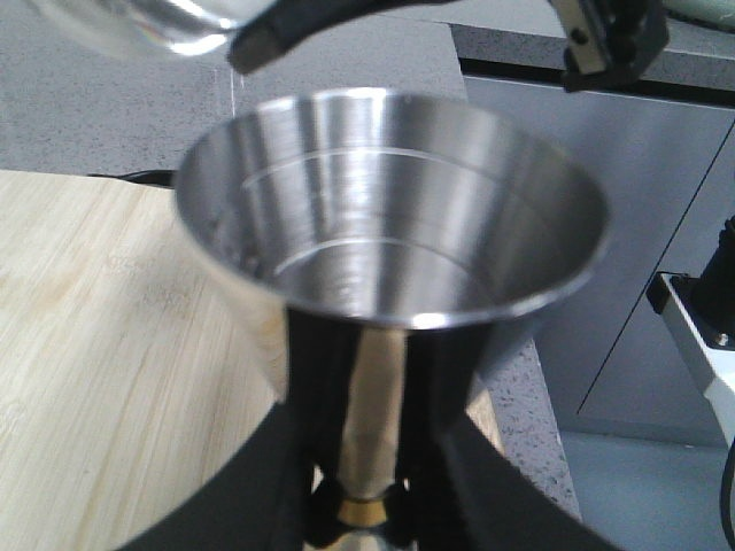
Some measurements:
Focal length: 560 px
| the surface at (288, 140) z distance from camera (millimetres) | 110 |
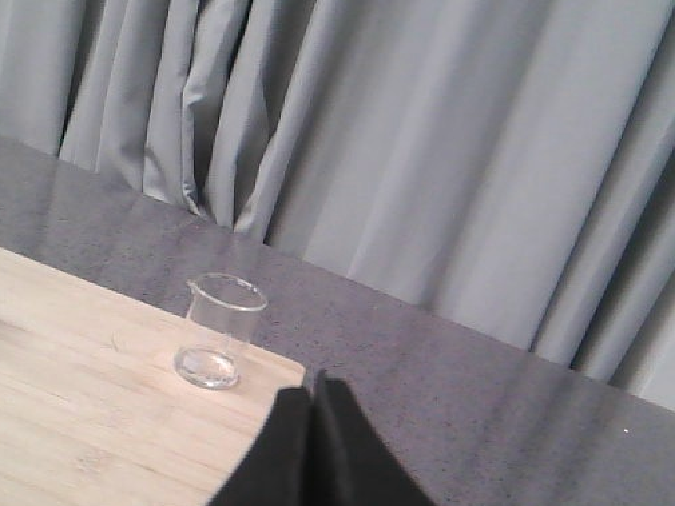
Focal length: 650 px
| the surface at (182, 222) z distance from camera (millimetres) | 774 |
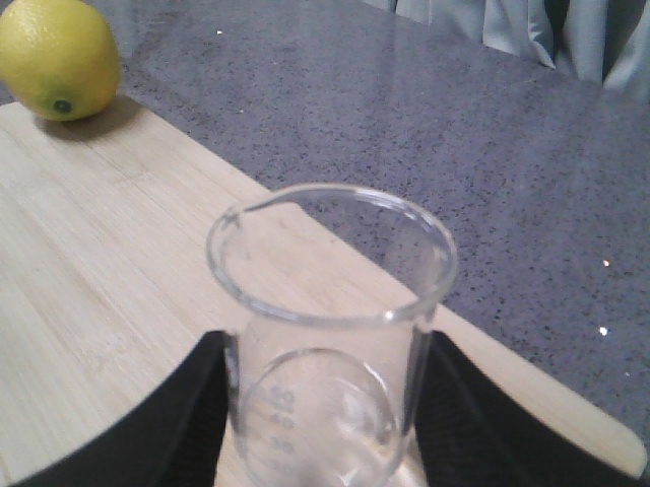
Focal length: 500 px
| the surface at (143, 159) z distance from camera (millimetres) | 275 |
